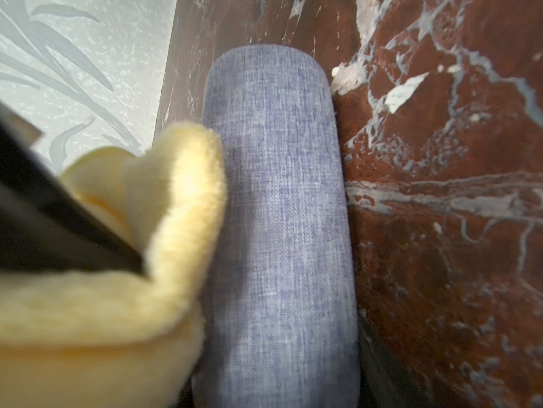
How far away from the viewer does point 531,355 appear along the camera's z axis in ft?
0.191

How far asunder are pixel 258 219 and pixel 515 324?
0.079 m

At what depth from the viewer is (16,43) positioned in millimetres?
425

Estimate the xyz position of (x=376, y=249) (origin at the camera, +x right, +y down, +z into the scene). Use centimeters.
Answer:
(4.5, 1.8, 9.5)

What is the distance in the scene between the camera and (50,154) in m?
0.490

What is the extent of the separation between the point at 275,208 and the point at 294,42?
12.9cm

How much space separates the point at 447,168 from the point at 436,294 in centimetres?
4.1

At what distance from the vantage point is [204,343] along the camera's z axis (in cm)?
7.3

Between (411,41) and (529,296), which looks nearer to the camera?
(529,296)

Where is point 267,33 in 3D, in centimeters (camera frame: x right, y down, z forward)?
(-0.3, -12.8, 18.3)

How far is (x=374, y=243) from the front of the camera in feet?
0.315

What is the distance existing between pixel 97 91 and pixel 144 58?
0.118 metres

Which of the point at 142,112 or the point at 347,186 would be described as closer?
the point at 347,186

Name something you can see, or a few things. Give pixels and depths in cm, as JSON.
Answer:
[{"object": "blue-grey eyeglass case", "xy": [279, 230], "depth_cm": 7.7}]

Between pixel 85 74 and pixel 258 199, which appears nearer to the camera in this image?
pixel 258 199

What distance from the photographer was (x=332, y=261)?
80mm

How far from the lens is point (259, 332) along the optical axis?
0.232ft

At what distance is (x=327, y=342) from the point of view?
0.239 ft
